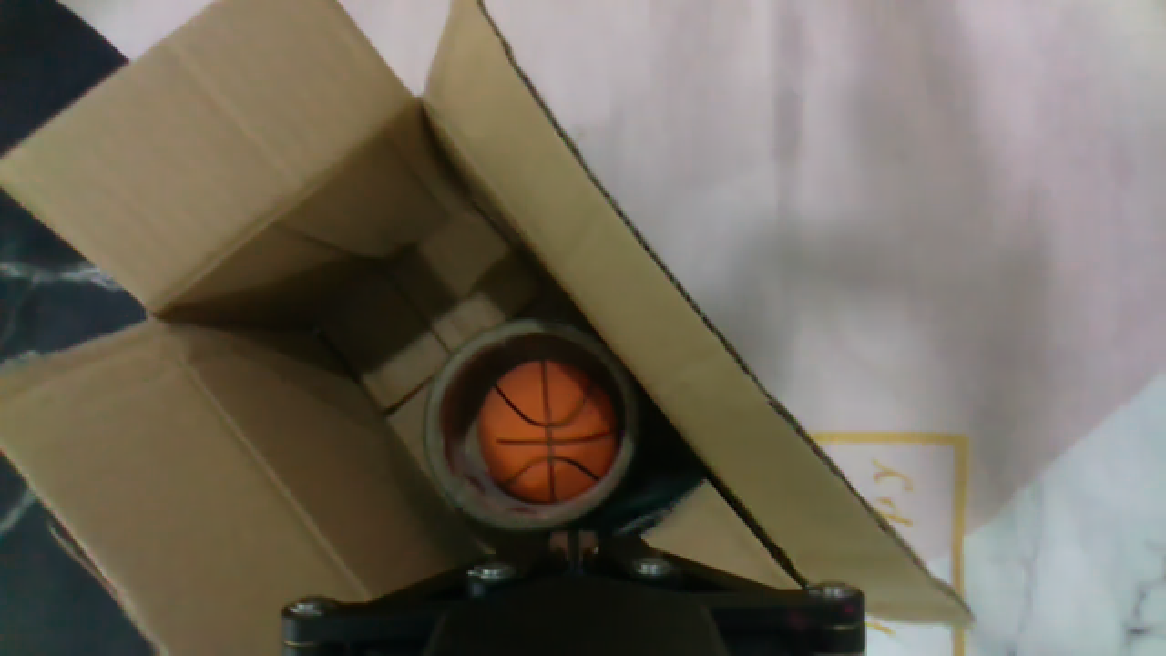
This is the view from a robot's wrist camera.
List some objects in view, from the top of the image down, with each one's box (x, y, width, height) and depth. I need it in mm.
brown cardboard box: [0, 0, 969, 654]; 280 mm
orange mini basketball: [479, 361, 139, 142]; 325 mm

